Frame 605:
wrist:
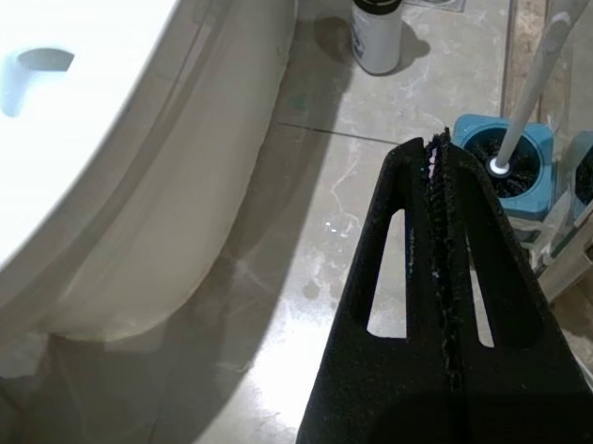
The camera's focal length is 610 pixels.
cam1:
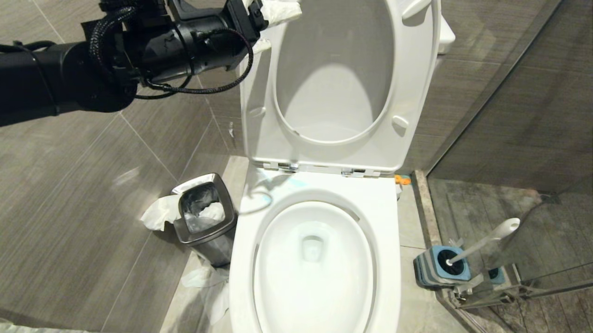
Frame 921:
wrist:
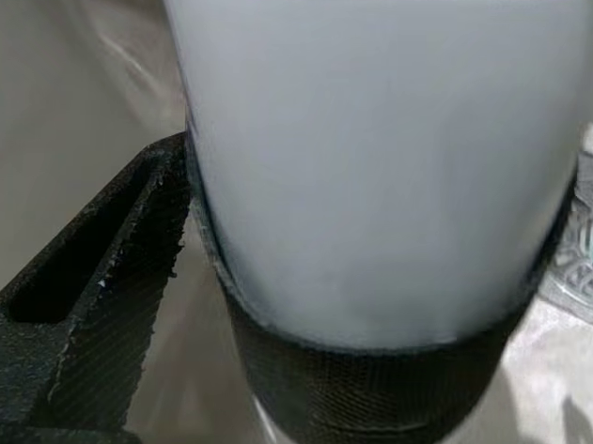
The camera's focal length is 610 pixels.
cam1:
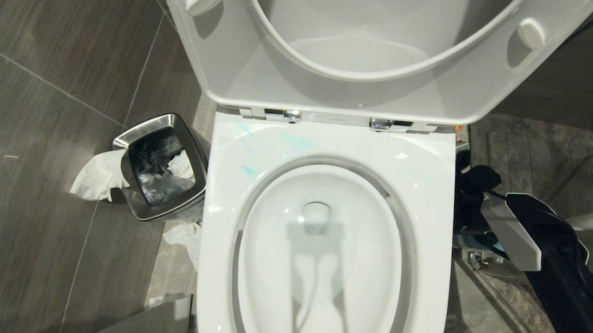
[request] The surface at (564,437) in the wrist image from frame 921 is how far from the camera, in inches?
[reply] Its depth is about 9.4 inches.
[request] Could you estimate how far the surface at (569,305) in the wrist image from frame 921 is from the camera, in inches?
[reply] Around 10.7 inches.
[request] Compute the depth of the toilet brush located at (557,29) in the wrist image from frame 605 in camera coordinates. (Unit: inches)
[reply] Roughly 15.4 inches from the viewpoint.
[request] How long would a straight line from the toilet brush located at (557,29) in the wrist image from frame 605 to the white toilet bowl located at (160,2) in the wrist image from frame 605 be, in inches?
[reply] I get 10.4 inches.
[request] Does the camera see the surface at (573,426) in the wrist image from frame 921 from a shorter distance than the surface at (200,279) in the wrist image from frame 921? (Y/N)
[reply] Y
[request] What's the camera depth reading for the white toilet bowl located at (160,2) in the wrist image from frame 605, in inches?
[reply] Looks like 15.4 inches.
